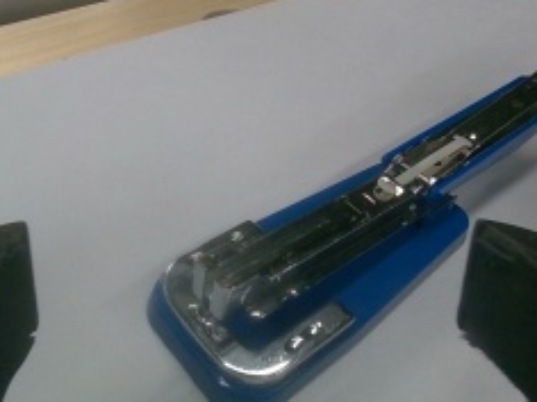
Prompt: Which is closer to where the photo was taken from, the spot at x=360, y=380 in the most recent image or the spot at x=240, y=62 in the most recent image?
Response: the spot at x=360, y=380 in the most recent image

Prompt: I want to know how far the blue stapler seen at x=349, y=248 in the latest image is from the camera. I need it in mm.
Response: I'd say 172mm.

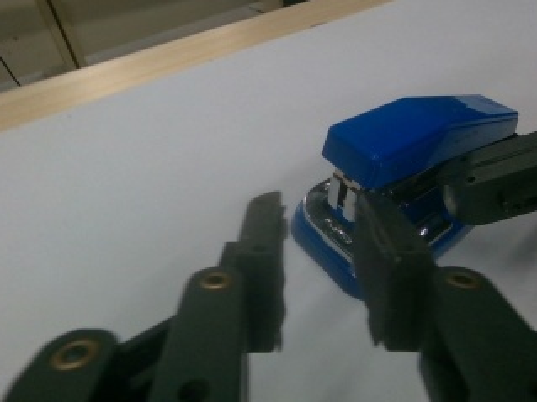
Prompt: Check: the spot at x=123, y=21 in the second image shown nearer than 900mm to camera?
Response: No

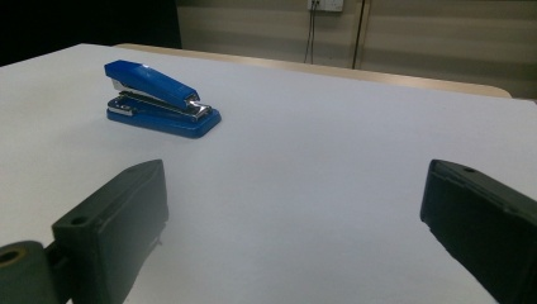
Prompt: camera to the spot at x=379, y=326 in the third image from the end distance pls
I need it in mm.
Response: About 181mm from the camera.

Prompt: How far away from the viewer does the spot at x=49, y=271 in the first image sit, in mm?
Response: 171mm from the camera.

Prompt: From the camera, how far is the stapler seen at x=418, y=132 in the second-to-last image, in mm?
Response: The camera is 128mm from the stapler seen at x=418, y=132 in the second-to-last image.

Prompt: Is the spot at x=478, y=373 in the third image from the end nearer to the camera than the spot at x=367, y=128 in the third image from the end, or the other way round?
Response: The spot at x=478, y=373 in the third image from the end is in front.

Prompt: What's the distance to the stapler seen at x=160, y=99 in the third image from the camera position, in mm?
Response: Estimated at 291mm.

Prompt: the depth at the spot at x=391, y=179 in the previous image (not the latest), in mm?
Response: About 122mm from the camera.

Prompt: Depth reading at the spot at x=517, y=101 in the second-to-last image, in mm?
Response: 238mm, roughly.

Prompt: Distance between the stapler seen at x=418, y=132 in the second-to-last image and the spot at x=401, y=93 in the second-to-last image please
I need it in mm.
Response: Roughly 135mm in a straight line.

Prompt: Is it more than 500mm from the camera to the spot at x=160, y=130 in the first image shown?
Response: No

